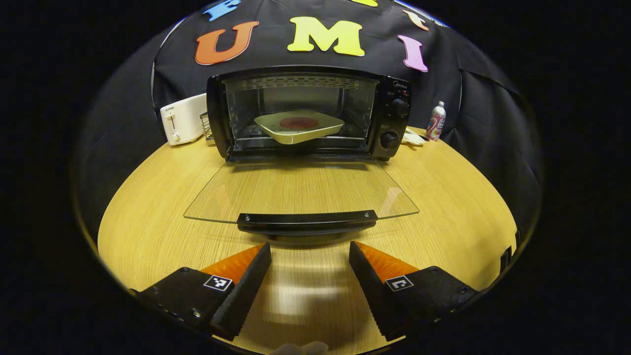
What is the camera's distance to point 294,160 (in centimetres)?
28.7

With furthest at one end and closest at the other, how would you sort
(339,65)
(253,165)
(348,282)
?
1. (339,65)
2. (253,165)
3. (348,282)

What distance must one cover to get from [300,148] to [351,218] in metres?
0.17

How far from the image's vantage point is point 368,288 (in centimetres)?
7.9

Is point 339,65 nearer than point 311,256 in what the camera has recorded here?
No

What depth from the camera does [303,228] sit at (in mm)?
142

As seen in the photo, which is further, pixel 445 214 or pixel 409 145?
pixel 409 145

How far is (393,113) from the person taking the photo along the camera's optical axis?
0.21 meters

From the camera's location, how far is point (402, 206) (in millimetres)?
201

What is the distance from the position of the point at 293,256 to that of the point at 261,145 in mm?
202

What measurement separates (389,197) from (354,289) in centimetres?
15.5

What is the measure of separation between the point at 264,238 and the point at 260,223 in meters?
0.04

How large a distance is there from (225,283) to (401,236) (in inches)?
7.51

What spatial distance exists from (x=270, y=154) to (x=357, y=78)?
0.657 ft

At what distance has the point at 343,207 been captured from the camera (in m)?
0.20

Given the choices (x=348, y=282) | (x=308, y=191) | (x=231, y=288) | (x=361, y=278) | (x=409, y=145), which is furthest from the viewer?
(x=409, y=145)

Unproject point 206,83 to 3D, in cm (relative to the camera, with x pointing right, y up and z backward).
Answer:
(-45.9, 47.3, -42.1)

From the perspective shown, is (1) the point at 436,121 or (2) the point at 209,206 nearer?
(2) the point at 209,206

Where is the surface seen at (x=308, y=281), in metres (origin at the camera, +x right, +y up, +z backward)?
(-0.005, -0.111, -0.124)

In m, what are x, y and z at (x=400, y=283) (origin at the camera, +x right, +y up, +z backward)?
(0.049, -0.067, -0.061)

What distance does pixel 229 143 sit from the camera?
24.1 cm

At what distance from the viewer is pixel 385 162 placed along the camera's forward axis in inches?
11.51

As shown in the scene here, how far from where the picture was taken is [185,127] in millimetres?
308
